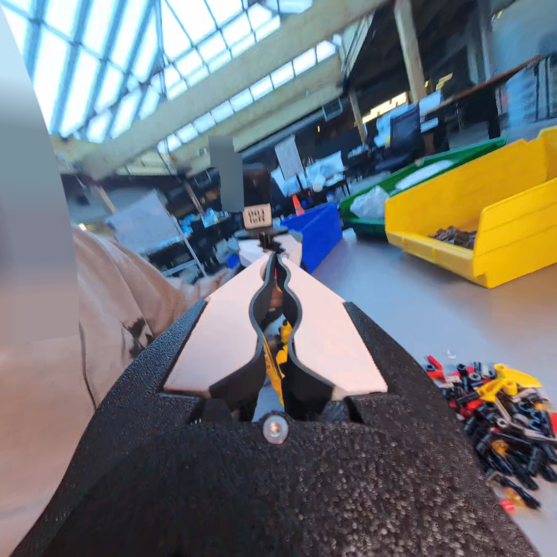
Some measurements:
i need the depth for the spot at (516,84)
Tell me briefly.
The depth is 4.11m.
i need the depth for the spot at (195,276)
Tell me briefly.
The depth is 4.13m.
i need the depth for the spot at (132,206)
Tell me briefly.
The depth is 3.00m.
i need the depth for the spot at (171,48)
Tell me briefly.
The depth is 4.61m.
